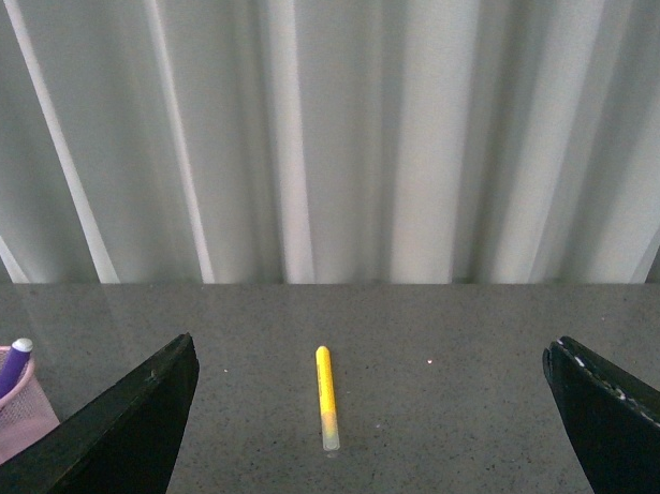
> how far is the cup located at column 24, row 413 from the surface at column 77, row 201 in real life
0.32 meters.
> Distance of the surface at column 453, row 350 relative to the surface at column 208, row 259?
0.37 meters.
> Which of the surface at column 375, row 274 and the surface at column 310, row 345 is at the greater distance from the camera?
The surface at column 375, row 274.
